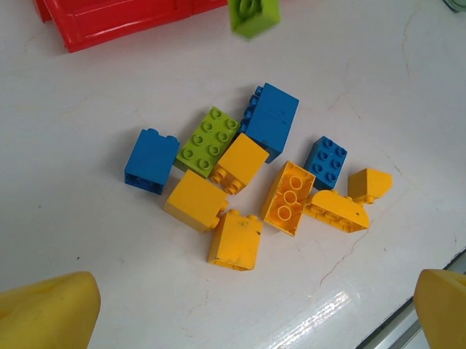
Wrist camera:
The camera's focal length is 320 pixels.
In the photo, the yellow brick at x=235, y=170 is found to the left of the gripper.
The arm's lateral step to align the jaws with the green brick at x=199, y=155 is 47 mm to the left.
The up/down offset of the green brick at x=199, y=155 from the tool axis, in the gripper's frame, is 35 mm down.
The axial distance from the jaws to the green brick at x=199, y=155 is 181 mm.
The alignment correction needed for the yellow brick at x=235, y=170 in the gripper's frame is 16 mm to the left and 44 mm down.
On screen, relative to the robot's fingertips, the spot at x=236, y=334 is lower.
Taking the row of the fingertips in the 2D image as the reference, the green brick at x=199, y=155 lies above it.
